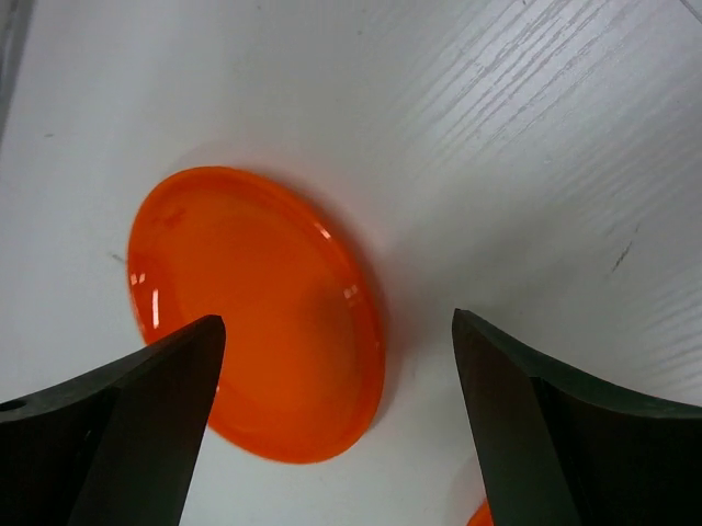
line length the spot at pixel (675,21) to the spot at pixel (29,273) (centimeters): 40.8
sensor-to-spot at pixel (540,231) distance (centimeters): 14.8
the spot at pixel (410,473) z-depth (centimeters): 21.0
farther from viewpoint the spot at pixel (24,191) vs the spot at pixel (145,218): spot at pixel (24,191)
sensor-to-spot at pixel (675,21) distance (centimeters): 11.5
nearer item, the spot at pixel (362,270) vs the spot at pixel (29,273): spot at pixel (362,270)
